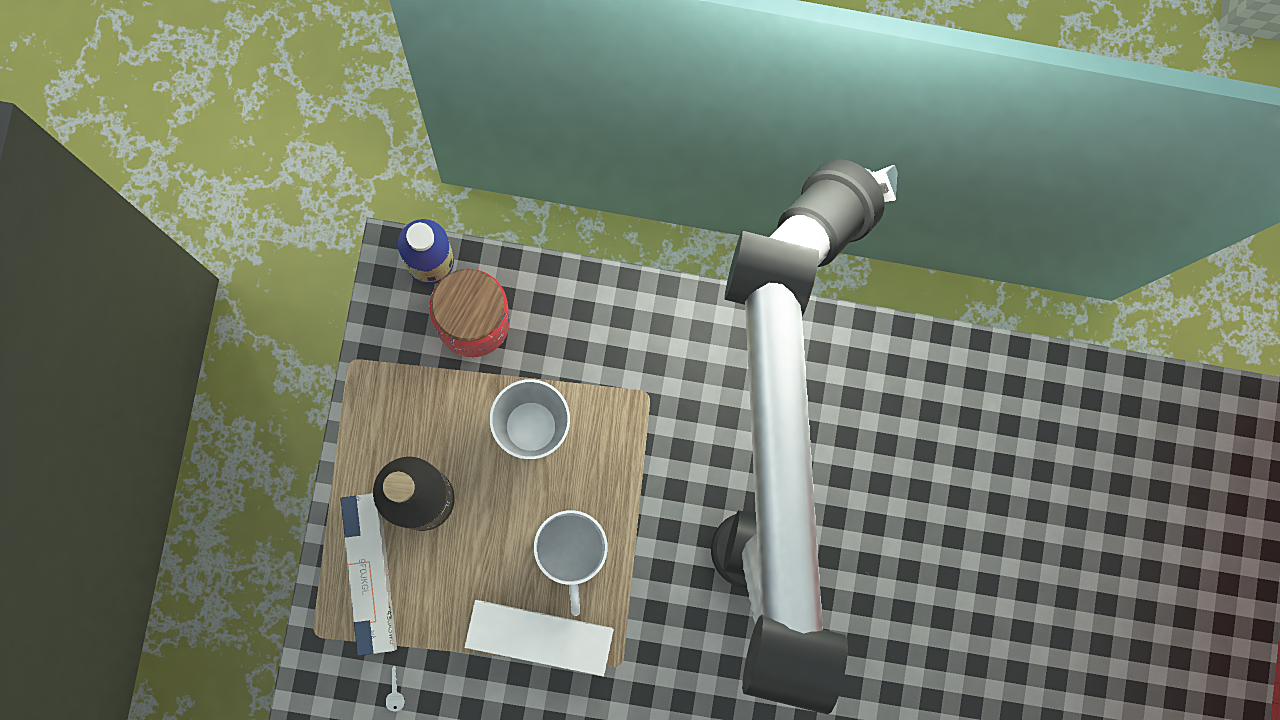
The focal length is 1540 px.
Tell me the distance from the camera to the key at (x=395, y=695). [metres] 1.80 m.
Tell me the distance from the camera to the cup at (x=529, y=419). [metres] 1.85 m.
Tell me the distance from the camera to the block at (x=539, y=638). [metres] 1.79 m.
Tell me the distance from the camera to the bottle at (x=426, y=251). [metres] 1.75 m.
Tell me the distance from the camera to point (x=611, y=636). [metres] 1.79 m.
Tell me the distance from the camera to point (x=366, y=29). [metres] 2.74 m.
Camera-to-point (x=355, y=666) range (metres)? 1.81 m.
